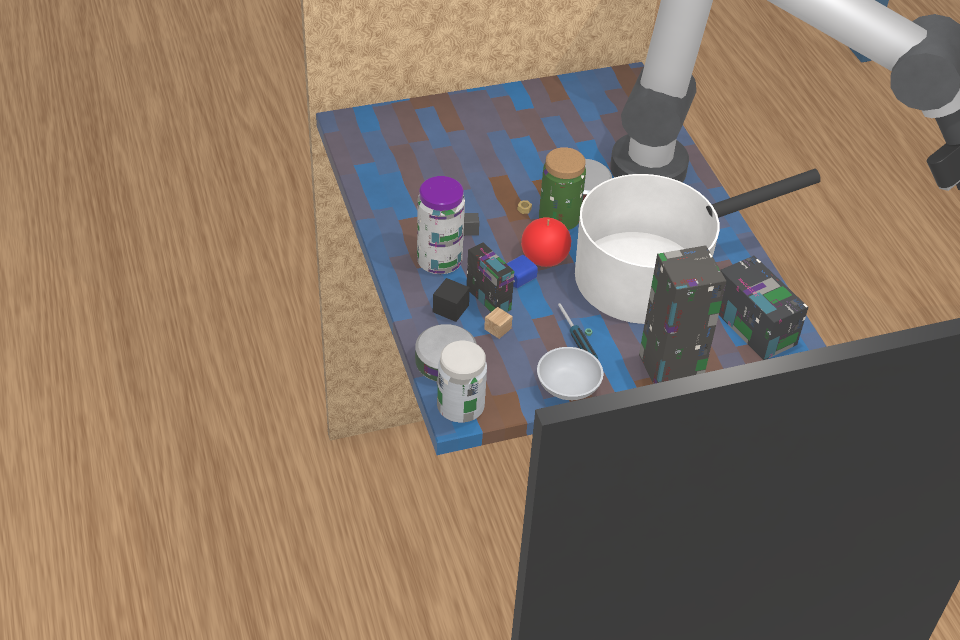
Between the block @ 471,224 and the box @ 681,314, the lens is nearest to the box.
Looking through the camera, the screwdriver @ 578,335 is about 1.96 meters away.
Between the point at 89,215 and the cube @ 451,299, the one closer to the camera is the cube @ 451,299.
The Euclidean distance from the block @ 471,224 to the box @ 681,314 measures 0.42 meters.
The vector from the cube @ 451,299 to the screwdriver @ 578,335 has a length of 0.19 meters.
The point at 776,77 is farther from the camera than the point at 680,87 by 1.80 meters.
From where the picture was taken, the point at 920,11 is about 4.14 meters away.
